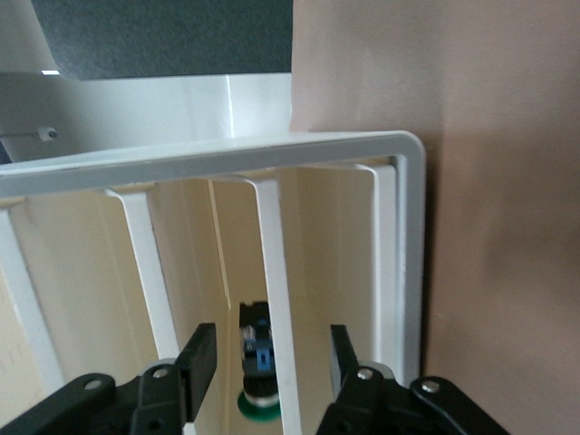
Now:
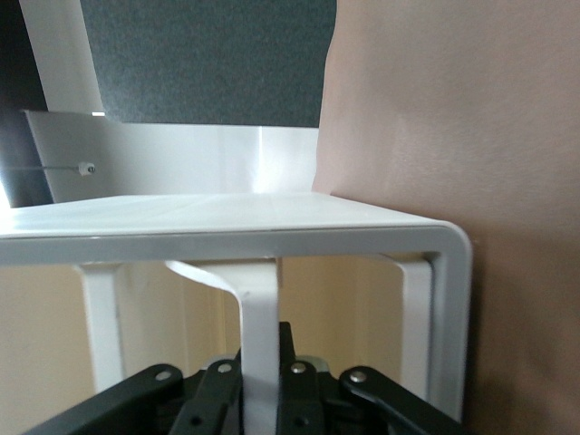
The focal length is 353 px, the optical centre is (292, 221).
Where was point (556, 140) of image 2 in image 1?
[478, 57]
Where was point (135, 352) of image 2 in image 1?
[167, 259]
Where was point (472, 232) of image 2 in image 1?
[426, 140]
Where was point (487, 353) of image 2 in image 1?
[438, 230]
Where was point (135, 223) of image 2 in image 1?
[154, 153]
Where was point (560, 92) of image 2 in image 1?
[480, 19]
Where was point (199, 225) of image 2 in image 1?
[210, 148]
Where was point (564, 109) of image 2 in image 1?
[482, 32]
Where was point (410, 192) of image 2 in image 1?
[377, 117]
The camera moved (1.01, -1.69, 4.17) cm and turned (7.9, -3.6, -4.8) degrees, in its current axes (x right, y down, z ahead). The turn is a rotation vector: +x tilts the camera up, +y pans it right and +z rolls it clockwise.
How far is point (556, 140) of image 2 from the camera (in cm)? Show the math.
In image 1: (478, 57)
Lens distortion: small
Corrected for the turn = (478, 57) rotated by (-7.9, 3.6, 4.8) degrees = (508, 125)
Shift in x = 508 - 556 = -48 px
Pixels from centre = 508 - 292 = 216 px
Depth = (focal length * move right - pixels from centre * move ahead) / shift = (353 * 1.01 - 216 * 4.17) / (-48) = (356.53 - 900.72) / (-48) = -544.19 / (-48) = 11.3 cm
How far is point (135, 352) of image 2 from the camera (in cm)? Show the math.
In image 1: (167, 259)
Lens distortion: small
Corrected for the turn = (167, 259) rotated by (-7.9, 3.6, 4.8) degrees = (184, 298)
Shift in y = 298 - 352 = -54 px
Pixels from centre = 298 - 221 = 77 px
Depth = (focal length * move down - pixels from centre * move ahead) / shift = (353 * (-1.69) - 77 * 4.17) / (-54) = (-596.57 - 321.09) / (-54) = -917.66 / (-54) = 17.0 cm
